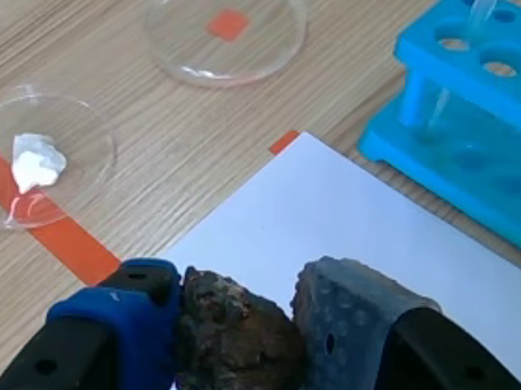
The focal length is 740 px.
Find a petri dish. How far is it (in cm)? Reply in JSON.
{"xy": [230, 27], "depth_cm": 42.2}
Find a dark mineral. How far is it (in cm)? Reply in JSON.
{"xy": [238, 381], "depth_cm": 13.6}
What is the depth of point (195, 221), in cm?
35.8
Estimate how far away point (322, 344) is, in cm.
13.6
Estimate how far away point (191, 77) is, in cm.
40.6
